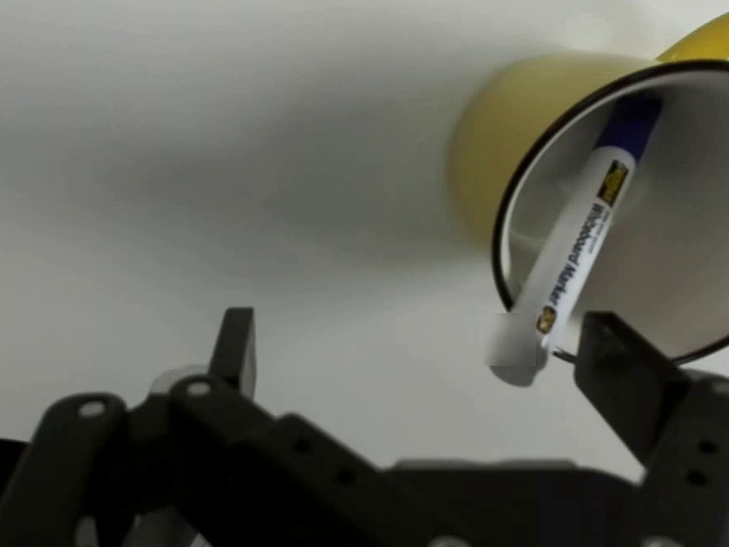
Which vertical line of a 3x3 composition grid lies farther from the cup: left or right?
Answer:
left
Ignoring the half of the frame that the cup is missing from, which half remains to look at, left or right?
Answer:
right
